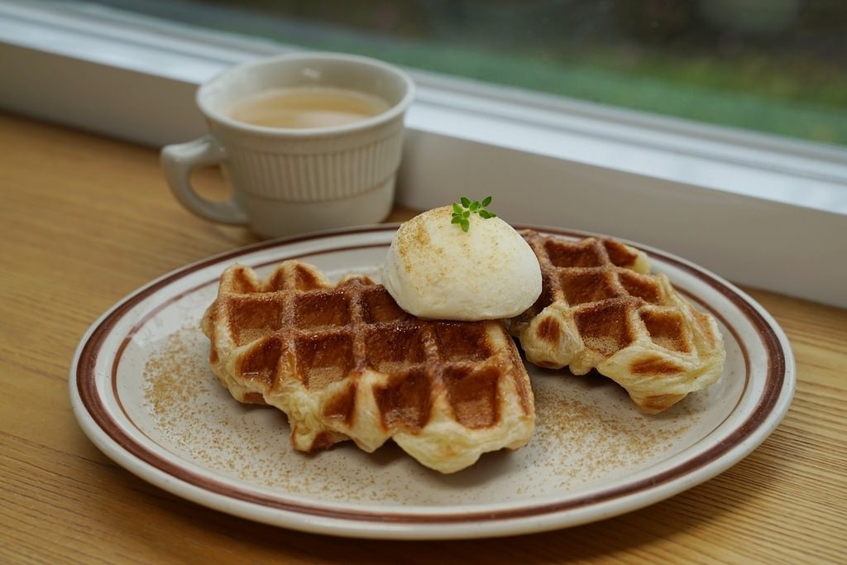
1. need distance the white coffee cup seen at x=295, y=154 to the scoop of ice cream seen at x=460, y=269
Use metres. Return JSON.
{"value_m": 0.120}
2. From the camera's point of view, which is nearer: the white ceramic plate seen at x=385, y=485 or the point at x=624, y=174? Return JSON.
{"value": "white ceramic plate seen at x=385, y=485"}
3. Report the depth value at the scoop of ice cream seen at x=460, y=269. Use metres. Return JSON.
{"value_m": 0.443}
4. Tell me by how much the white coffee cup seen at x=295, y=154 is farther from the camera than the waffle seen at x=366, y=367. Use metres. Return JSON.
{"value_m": 0.096}
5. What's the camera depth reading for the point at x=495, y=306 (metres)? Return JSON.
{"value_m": 0.447}
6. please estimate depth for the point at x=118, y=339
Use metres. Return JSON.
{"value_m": 0.475}
